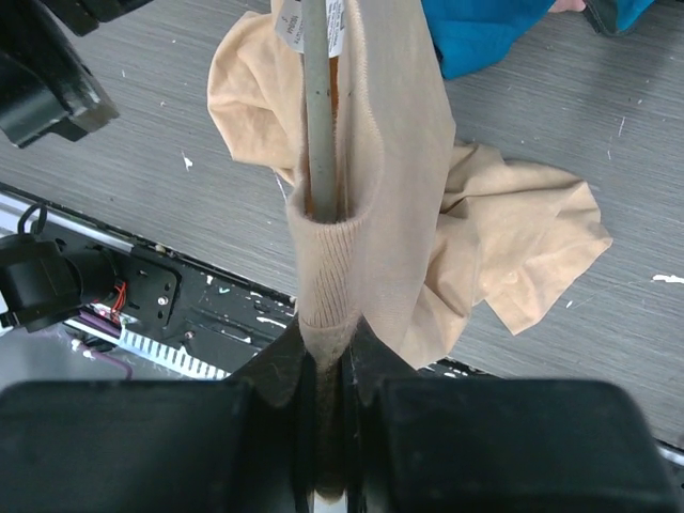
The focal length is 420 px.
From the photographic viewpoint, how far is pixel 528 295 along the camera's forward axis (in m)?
0.406

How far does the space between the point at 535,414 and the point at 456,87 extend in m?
0.423

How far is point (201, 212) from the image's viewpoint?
0.468m

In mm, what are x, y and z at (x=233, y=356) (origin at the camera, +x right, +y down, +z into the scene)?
(-118, 109, 483)

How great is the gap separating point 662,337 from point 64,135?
497mm

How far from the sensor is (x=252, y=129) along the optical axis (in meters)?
0.408

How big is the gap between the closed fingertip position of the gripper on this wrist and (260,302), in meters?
0.332

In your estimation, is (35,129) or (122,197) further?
(122,197)

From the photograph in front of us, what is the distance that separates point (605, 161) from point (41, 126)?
443 millimetres

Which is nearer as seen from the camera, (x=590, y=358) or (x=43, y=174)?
(x=590, y=358)

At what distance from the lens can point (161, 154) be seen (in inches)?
18.39

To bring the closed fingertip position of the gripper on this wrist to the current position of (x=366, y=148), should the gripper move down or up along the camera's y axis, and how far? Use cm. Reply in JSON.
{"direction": "up", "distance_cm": 4.8}

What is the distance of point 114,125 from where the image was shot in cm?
47.3

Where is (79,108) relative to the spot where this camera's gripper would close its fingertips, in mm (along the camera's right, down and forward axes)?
(-41, -44, -79)

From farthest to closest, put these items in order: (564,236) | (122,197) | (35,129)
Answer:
(122,197) > (564,236) > (35,129)

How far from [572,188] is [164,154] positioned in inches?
16.37

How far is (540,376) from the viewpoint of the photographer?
1.399ft

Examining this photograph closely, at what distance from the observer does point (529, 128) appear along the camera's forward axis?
395 millimetres

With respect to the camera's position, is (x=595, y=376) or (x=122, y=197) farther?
(x=122, y=197)

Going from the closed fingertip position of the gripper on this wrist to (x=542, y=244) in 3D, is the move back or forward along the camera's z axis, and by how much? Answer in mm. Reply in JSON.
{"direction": "forward", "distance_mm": 230}

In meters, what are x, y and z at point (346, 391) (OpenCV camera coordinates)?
(0.002, 0.024, 0.078)

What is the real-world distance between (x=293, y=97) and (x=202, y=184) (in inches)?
5.90

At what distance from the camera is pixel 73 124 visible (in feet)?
0.236

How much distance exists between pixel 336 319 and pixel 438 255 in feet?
1.014

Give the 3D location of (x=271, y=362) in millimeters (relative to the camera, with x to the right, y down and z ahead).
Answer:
(-14, 22, 91)

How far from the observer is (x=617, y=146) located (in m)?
0.384

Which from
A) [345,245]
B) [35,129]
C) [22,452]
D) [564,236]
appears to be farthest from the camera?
[564,236]
